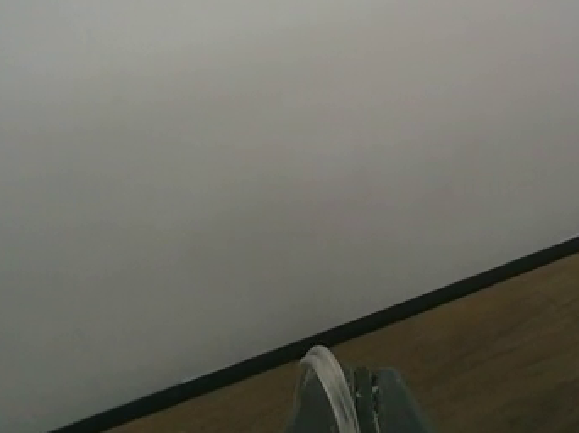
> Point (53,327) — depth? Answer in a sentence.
The camera is separated from point (53,327) by 0.718 m.
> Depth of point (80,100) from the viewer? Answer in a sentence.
From where the picture was taken, point (80,100) is about 0.587 m away.
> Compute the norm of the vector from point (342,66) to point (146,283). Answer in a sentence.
The Euclidean distance from point (342,66) to point (146,283) measures 0.308 m.
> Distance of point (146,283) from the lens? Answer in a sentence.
The image puts point (146,283) at a depth of 0.726 m.
